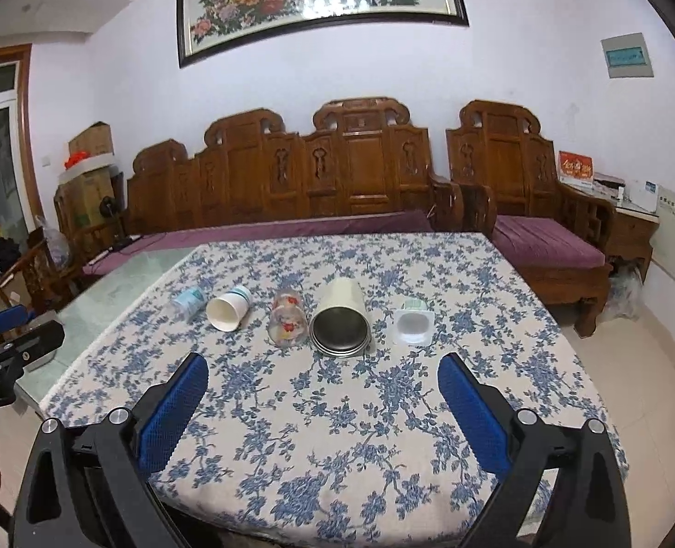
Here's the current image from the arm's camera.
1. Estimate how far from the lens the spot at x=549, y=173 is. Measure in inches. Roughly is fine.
49
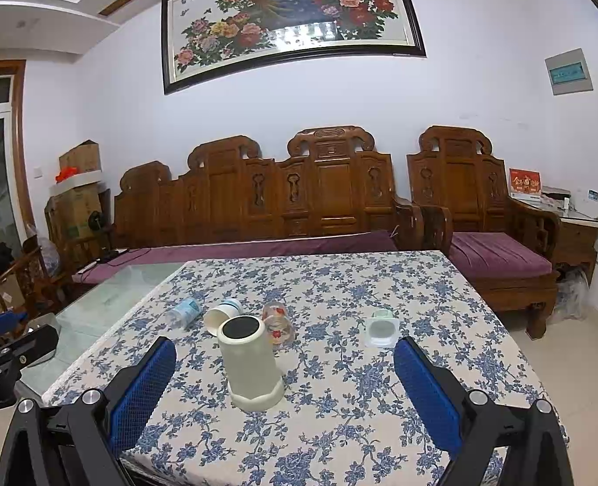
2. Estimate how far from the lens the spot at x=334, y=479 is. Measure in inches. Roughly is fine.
9
